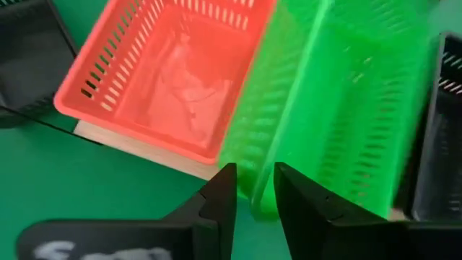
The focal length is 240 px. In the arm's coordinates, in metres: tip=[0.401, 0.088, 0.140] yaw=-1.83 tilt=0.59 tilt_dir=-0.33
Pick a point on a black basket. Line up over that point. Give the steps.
Black basket: at (37, 49)
Spot straight below the gripper: (254, 172)
Gap right in the picture: about -0.211 m
Gap up in the picture: about 0.135 m
Picture right, in the arm's axes = (cos(yaw), sin(yaw)) = (cos(-1.83), sin(-1.83)) = (-0.256, -0.967)
Picture up, in the arm's axes = (-sin(yaw), cos(yaw)) = (0.967, -0.256)
Move = gap right * picture right + gap up * picture up = -0.211 * (-0.256, -0.967) + 0.135 * (0.967, -0.256) = (0.185, 0.169) m
Goal = tip + move = (0.401, 0.088) + (0.185, 0.169) = (0.586, 0.257) m
Length of the move = sqrt(0.185^2 + 0.169^2) = 0.251 m
Lined up before the move (within 0.02 m)? 0.251 >= 0.02, so no
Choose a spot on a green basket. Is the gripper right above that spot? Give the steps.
Green basket: at (328, 113)
Spot straight below the gripper: (254, 172)
Gap right in the picture: about 0.080 m
Gap up in the picture: about 0.058 m
Picture right, in the arm's axes = (cos(yaw), sin(yaw)) = (cos(-1.83), sin(-1.83)) = (-0.256, -0.967)
Picture up, in the arm's axes = (-sin(yaw), cos(yaw)) = (0.967, -0.256)
Move = gap right * picture right + gap up * picture up = 0.080 * (-0.256, -0.967) + 0.058 * (0.967, -0.256) = (0.036, -0.092) m
Goal = tip + move = (0.401, 0.088) + (0.036, -0.092) = (0.437, -0.004) m
Length of the move = sqrt(0.036^2 + (-0.092)^2) = 0.099 m
Lined up (within 0.02 m)? 0.099 >= 0.02, so no
